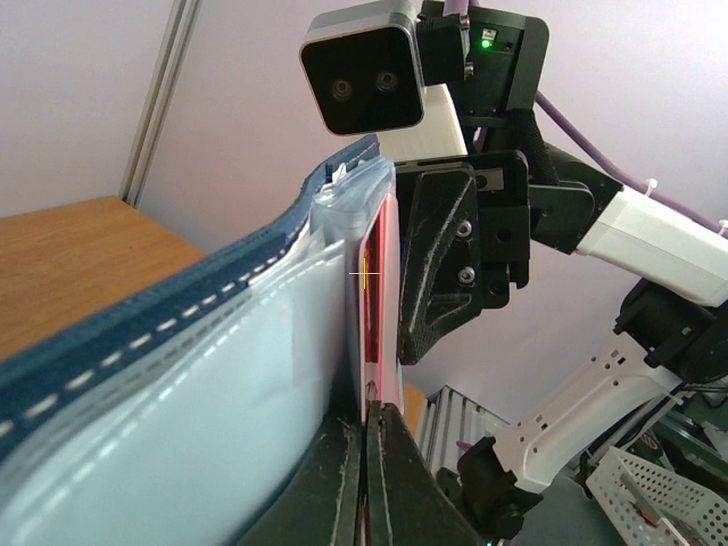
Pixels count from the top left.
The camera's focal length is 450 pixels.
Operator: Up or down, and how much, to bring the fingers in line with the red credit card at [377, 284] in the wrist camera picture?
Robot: up by 21 mm
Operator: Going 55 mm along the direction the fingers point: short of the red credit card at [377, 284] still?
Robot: nope
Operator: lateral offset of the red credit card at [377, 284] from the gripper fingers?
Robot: right by 3 mm
